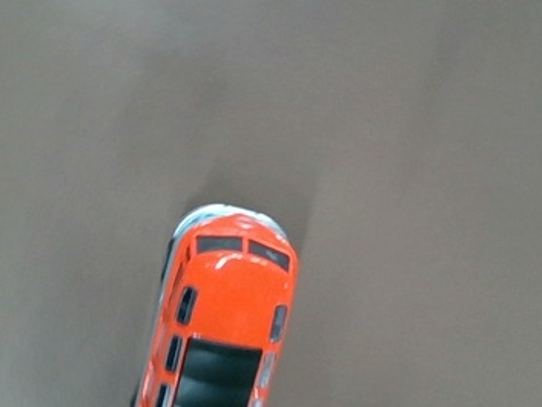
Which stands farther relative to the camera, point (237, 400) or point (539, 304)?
point (539, 304)

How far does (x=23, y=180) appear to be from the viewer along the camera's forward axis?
24.4 cm

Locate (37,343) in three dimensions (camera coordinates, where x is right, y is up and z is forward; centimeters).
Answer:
(-10.0, -6.0, 25.3)

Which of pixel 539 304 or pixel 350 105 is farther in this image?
pixel 539 304

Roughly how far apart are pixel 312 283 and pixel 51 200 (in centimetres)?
11.9

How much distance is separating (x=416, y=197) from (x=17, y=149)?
0.175 metres

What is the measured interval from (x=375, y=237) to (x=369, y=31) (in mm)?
92

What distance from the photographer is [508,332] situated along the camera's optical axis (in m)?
0.291

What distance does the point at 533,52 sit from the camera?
276 millimetres

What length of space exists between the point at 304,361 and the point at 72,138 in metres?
0.143

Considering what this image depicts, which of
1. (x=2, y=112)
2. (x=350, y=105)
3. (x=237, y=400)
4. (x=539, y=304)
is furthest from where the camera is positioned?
(x=539, y=304)

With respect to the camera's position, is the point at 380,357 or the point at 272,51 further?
the point at 380,357

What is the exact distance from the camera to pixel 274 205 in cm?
26.4

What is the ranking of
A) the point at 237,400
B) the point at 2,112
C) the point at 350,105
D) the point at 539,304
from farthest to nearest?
the point at 539,304, the point at 350,105, the point at 2,112, the point at 237,400

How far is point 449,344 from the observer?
0.286 meters

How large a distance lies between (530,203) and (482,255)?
34 mm

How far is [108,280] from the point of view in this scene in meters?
0.255

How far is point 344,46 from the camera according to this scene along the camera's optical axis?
261 millimetres

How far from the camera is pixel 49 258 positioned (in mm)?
250

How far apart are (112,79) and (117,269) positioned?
0.081m

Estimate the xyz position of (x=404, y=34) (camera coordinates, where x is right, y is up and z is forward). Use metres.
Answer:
(0.059, 0.075, 0.265)

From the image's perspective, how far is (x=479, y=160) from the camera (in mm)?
278

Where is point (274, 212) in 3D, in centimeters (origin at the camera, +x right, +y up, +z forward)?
(0.1, -0.4, 26.4)
